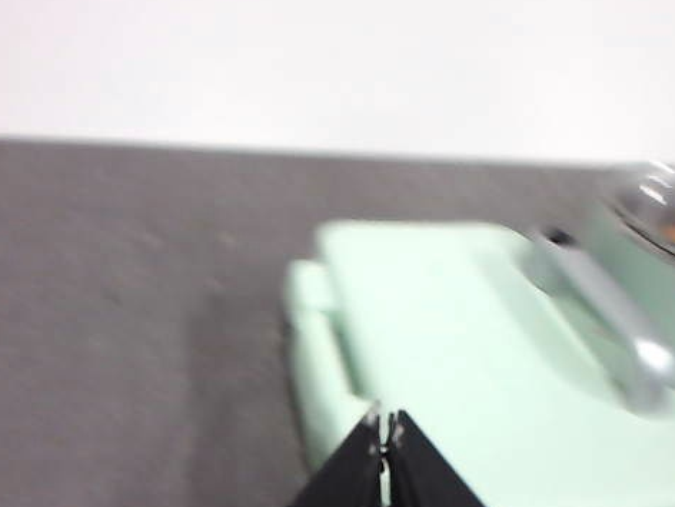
The surface at column 403, row 264 appears at a camera distance of 43 centimetres.
The surface at column 655, row 185 appears at a camera distance of 48 centimetres.
The surface at column 659, row 29 appears at a camera distance of 78 centimetres.
The surface at column 581, row 503 appears at a camera distance of 28 centimetres.
The surface at column 299, row 27 appears at a camera distance of 70 centimetres.
